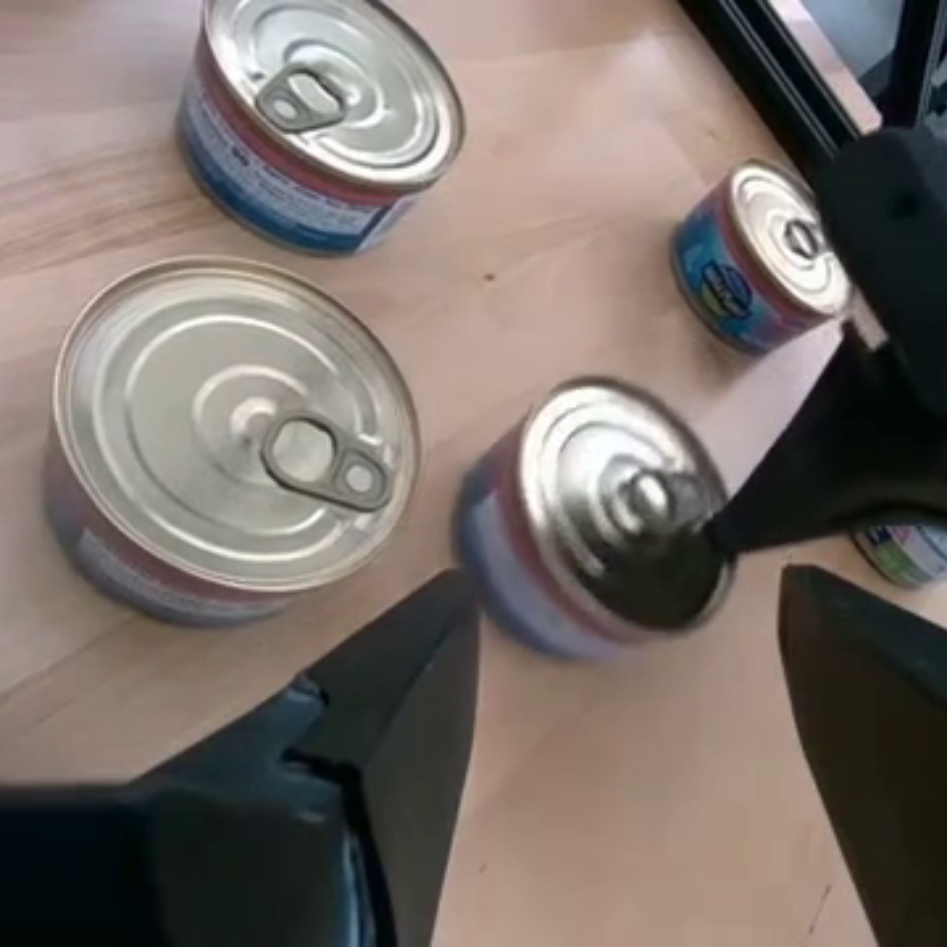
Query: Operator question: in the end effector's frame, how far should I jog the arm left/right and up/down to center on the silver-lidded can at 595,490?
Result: right by 0.9 cm and down by 4.2 cm
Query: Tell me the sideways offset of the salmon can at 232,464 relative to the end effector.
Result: left by 8.0 cm
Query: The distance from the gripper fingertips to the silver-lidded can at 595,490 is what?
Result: 15.5 cm
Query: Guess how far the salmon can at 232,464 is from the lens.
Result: 19.8 cm
